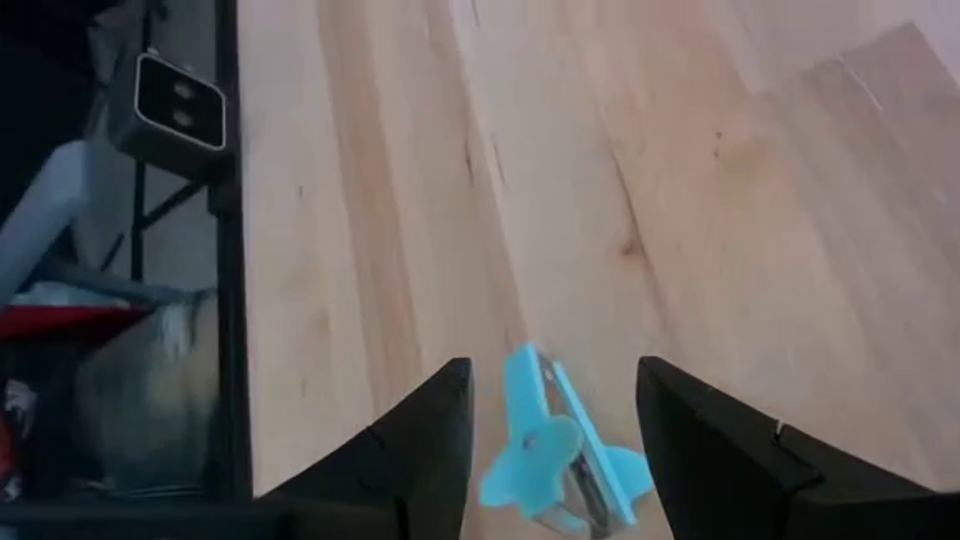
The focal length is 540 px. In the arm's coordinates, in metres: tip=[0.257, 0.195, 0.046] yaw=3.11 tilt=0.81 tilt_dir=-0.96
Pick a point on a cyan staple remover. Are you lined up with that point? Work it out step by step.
Cyan staple remover: pixel (548, 448)
Where the gripper would land if lowered straight down: (657, 403)
Gap right in the image ≈ -0.010 m
Gap up in the image ≈ -0.012 m
Image right, in the arm's axes = (cos(yaw), sin(yaw)) = (cos(3.11), sin(3.11)) = (-1.000, 0.032)
Image up, in the arm's axes = (-sin(yaw), cos(yaw)) = (-0.032, -1.000)
Move = gap right × image right + gap up × image up = -0.010 × (-1.000, 0.032) + (-0.012) × (-0.032, -1.000) = (0.010, 0.012) m
Goal = tip + move = (0.257, 0.195) + (0.010, 0.012) = (0.267, 0.207) m
Distance to move = √(0.010² + 0.012²) = 0.016 m
Lined up (within 0.02 m)? 0.016 < 0.02, so yes
